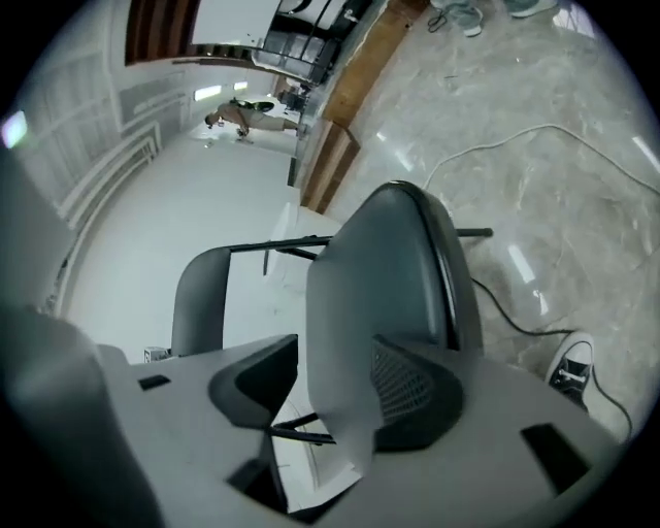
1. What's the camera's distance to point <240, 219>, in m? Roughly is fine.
1.37 m
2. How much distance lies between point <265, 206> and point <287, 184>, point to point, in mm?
562 mm
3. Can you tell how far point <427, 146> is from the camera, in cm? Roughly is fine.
52 cm
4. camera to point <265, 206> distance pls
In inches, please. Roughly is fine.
62 in
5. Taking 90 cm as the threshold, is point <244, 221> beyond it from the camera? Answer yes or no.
yes
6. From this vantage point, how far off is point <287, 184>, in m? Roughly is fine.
1.91 m
